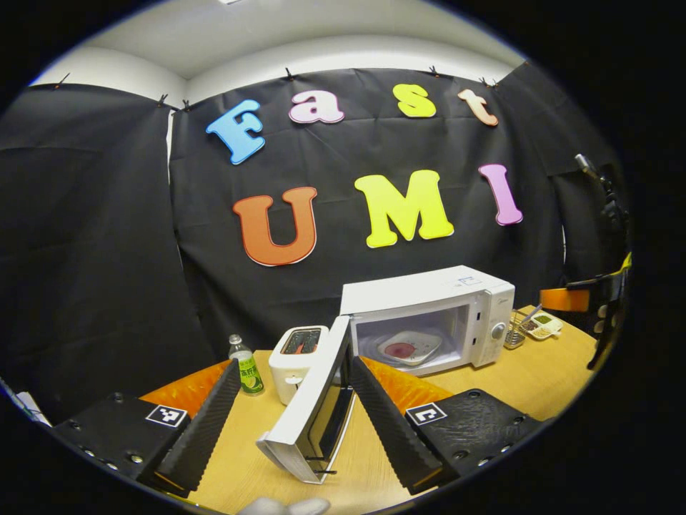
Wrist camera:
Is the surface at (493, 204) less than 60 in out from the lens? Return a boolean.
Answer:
true
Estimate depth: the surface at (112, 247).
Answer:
17.0 in
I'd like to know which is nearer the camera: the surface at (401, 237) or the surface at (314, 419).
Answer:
the surface at (314, 419)
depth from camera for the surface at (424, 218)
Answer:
30.4 in
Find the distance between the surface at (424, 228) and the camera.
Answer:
30.4 in
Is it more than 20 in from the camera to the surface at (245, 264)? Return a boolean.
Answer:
true
